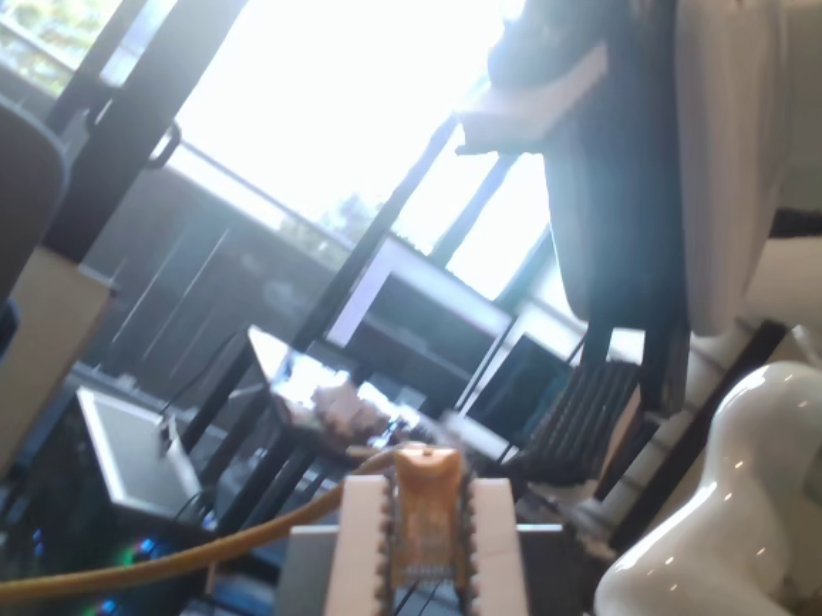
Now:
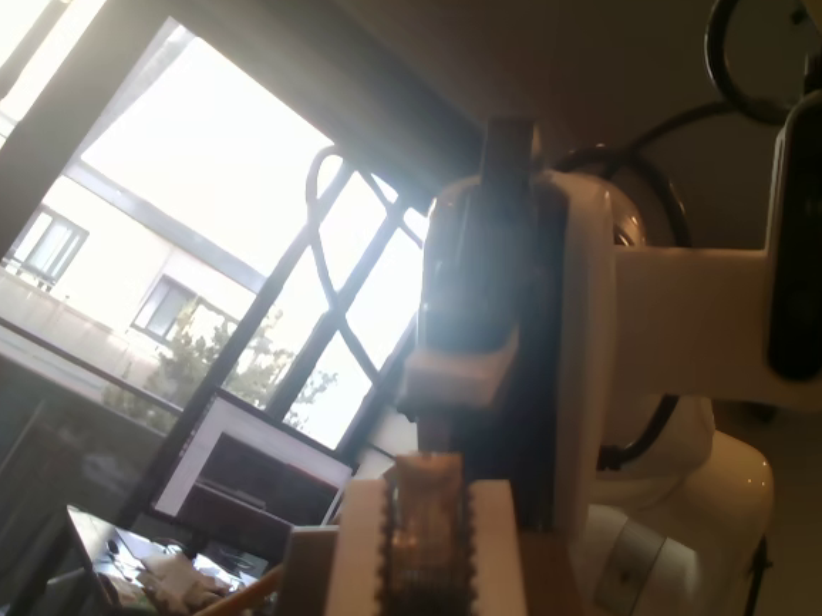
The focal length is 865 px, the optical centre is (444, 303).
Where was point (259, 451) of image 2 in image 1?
[423, 294]
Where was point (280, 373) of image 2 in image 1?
[447, 222]
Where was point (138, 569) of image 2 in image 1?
[309, 393]
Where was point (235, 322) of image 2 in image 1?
[406, 166]
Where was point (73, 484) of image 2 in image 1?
[254, 306]
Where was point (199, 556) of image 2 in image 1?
[365, 385]
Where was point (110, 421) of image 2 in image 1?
[287, 252]
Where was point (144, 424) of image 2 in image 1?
[316, 257]
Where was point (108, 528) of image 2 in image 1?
[284, 352]
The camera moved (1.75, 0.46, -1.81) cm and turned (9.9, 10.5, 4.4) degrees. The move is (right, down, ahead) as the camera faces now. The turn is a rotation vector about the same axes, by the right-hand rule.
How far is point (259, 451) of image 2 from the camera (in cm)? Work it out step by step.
In image 1: (423, 294)
Lens distortion: small
With the camera's turn undone = (423, 294) rotated by (-9.9, -10.5, -4.4) degrees = (265, 454)
Disparity in x = 265 - 259 = 6 px, too small to triangulate
Depth by eye ≈ 206.0 cm
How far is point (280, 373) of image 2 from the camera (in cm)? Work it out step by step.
In image 1: (447, 222)
Lens distortion: small
With the camera's turn undone = (447, 222) rotated by (-9.9, -10.5, -4.4) degrees = (286, 378)
Disparity in x = 286 - 280 = 6 px, too small to triangulate
Depth by eye ≈ 302.3 cm
